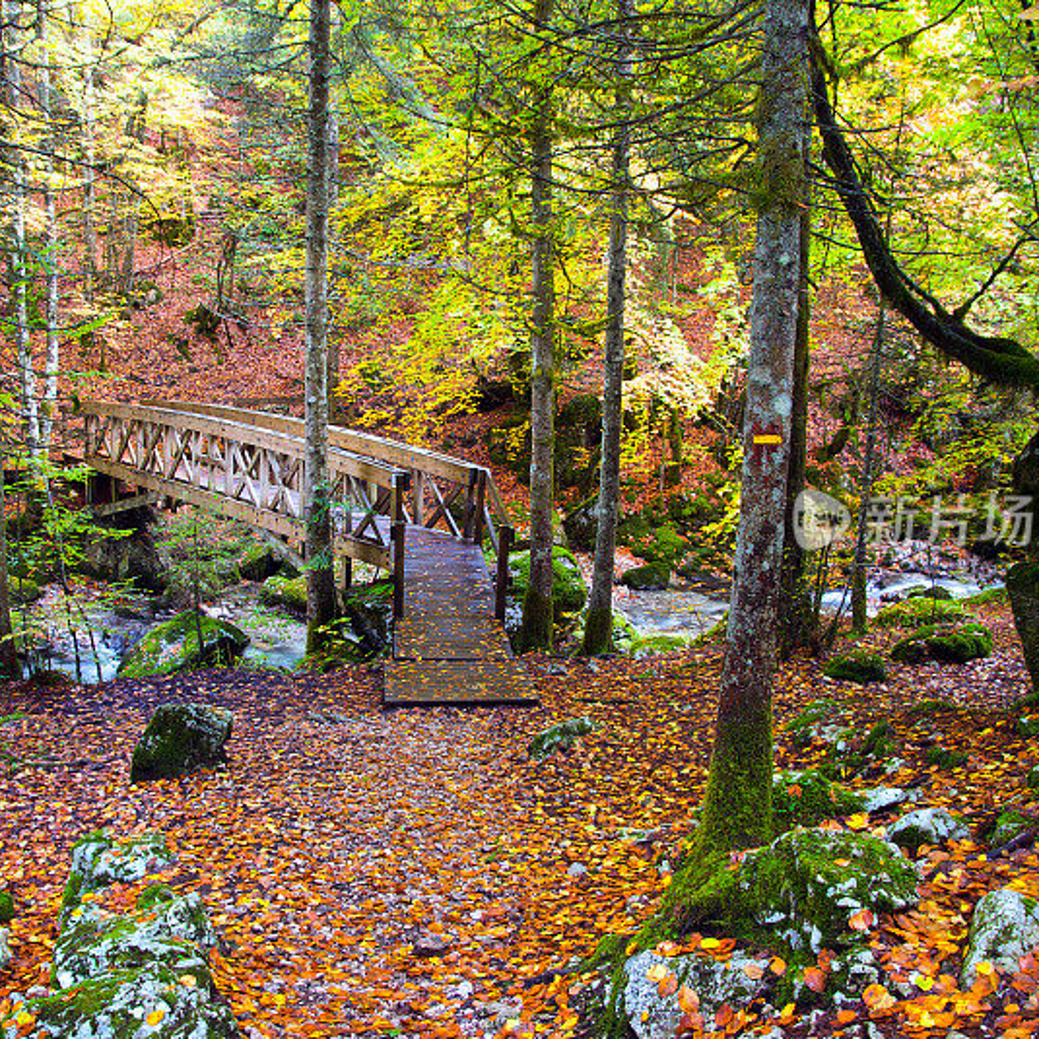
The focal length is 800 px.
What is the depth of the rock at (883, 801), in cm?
441.0
